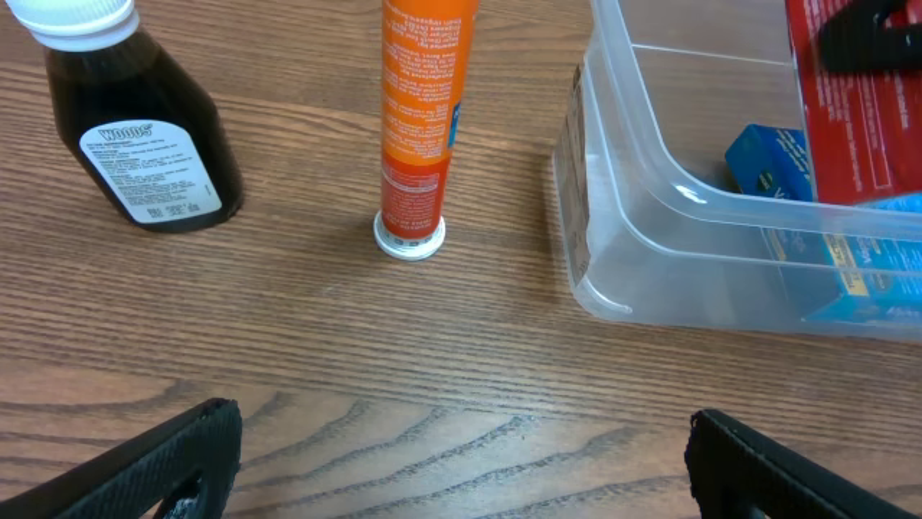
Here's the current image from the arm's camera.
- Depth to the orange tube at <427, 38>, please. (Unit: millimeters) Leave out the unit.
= 126
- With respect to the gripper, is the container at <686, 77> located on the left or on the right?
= right
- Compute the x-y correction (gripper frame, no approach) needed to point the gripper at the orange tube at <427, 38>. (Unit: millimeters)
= left by 9 / up by 71
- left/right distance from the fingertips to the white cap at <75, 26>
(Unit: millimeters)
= left by 109
